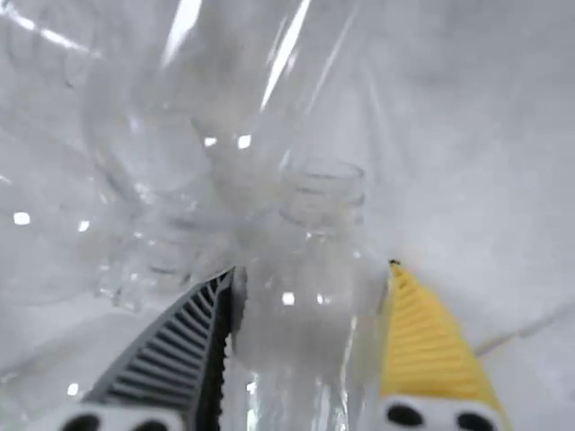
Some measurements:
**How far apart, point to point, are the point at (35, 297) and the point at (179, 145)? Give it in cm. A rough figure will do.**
approximately 9 centimetres

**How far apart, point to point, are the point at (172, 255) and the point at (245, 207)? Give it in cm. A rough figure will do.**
approximately 3 centimetres

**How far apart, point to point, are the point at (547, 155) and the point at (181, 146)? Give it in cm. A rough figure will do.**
approximately 10 centimetres

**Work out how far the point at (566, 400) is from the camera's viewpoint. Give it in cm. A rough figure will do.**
approximately 13 centimetres

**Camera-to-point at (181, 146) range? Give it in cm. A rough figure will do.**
approximately 12 centimetres

